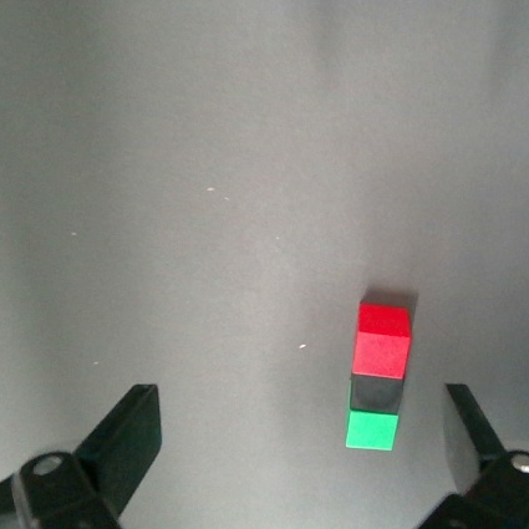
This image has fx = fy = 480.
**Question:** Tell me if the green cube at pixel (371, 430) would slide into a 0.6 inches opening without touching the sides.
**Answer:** no

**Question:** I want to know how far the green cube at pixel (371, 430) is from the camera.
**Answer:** 344 millimetres

